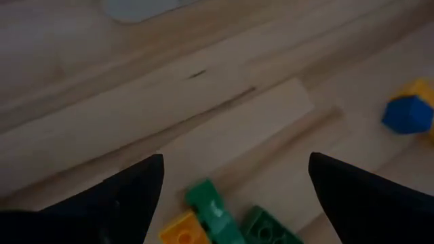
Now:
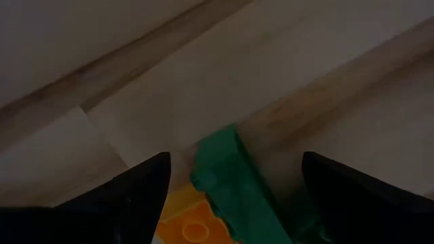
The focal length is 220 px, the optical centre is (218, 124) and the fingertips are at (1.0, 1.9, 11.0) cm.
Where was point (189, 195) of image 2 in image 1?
[180, 216]
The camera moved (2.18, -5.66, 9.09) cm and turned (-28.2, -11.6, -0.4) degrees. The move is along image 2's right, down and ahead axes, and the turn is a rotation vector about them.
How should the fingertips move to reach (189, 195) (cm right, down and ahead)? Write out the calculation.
Same point in image 1: (180, 216)
Lens distortion: small
With the camera's turn undone = (180, 216) rotated by (28.2, 11.6, 0.4) degrees = (227, 102)
Shift in y = 102 - 195 = -93 px
Pixels from centre = 102 - 124 = -22 px
Depth = (focal length · move down - pixels from centre · move ahead) / shift = (220 · (-5.66) - (-22) · 9.09) / (-93) = (-1245.2 - (-199.98)) / (-93) = -1045.22 / (-93) = 11.2 cm
Right of the camera = (x - centre x) · depth / focal length = (189 - 218) · 11.2 / 220 = -1.5 cm
Down from the camera = (y - centre y) · depth / focal length = (195 - 124) · 11.2 / 220 = 3.6 cm
Offset = (right, down, depth) - fingertips = (-1.5, 3.6, 11.2) - (1.0, 1.9, 11.0) = (-2.5, 1.7, 0.2) cm
Would the fingertips close on that exact spot? maybe
